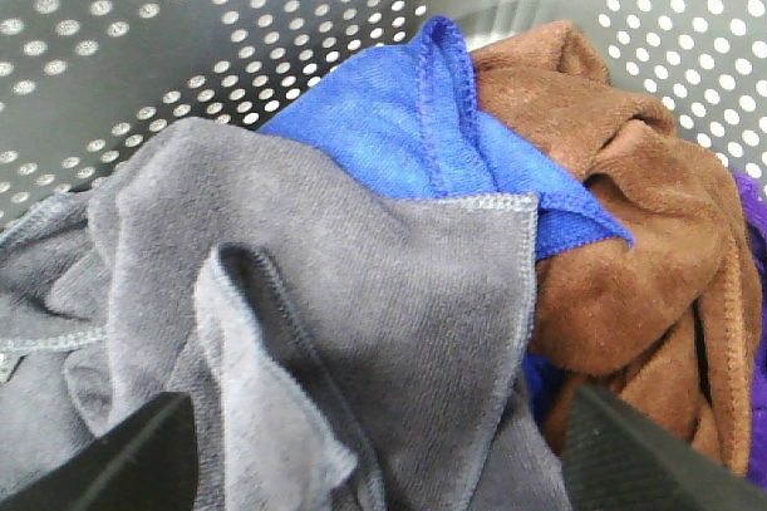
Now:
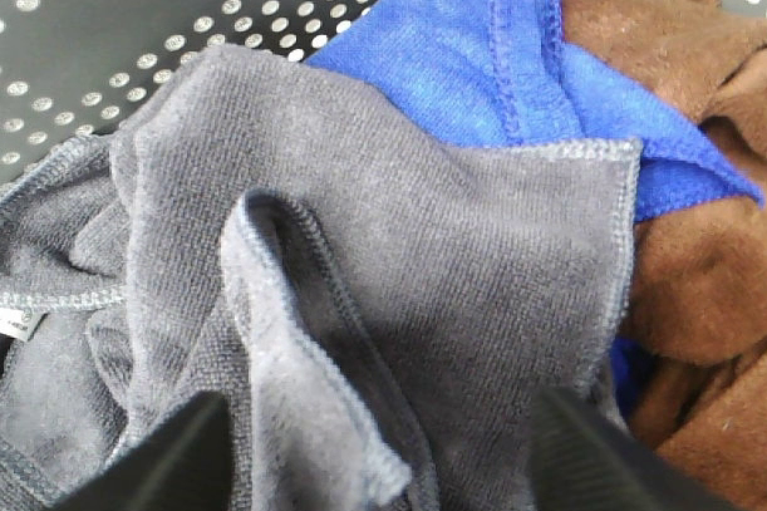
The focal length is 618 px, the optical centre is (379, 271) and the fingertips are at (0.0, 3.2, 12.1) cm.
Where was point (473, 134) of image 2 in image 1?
[406, 188]
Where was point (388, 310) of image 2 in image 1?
[338, 340]
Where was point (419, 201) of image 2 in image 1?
[362, 248]
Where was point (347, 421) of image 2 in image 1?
[307, 428]
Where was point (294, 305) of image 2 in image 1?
[263, 338]
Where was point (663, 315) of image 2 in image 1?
[565, 336]
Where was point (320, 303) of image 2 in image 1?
[280, 336]
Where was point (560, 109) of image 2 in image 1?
[475, 168]
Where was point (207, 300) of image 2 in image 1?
[181, 337]
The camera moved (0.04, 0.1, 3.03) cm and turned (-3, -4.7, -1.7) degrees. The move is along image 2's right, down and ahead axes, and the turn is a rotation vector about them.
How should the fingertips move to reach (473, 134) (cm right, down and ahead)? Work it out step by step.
Same point in image 1: (406, 188)
Lens distortion: small
Corrected for the turn = (406, 188) rotated by (3, 4.7, 1.7) degrees = (461, 156)
Parallax in y = 156 − 134 = 22 px
Pixels from centre = 156 − 271 = -115 px
Depth = (focal length × move down − pixels from centre × move ahead) ÷ parallax = (618 × 0.1 − (-115) × 3.03) ÷ 22 = (61.8 − (-348.45)) ÷ 22 = 410.25 ÷ 22 = 18.6 cm
Right of the camera = (x − centre x) × depth ÷ focal length = (473 − 379) × 18.6 ÷ 618 = 2.8 cm
Down from the camera = (y − centre y) × depth ÷ focal length = (134 − 271) × 18.6 ÷ 618 = -4.1 cm
From the fingertips = (right, down, depth) − fingertips = (2.8, -4.1, 18.6) − (0.0, 3.2, 12.1) = (2.8, -7.3, 6.5) cm
Would the fingertips close on that exact spot? no
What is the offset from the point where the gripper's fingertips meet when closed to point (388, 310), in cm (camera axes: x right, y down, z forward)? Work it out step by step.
Same point in image 1: (338, 340)
Lens distortion: small
Corrected for the turn = (338, 340) rotated by (3, 4.7, 1.7) degrees = (387, 307)
Parallax in y = 307 − 310 = -3 px, too small to triangulate
Depth ≈ 15.8 cm
Right of the camera = (x − centre x) × depth ÷ focal length = (388 − 379) × 15.8 ÷ 618 = 0.2 cm
Down from the camera = (y − centre y) × depth ÷ focal length = (310 − 271) × 15.8 ÷ 618 = 1.0 cm
From the fingertips = (right, down, depth) − fingertips = (0.2, 1.0, 15.8) − (0.0, 3.2, 12.1) = (0.2, -2.2, 3.7) cm
Would the fingertips close on that exact spot? no
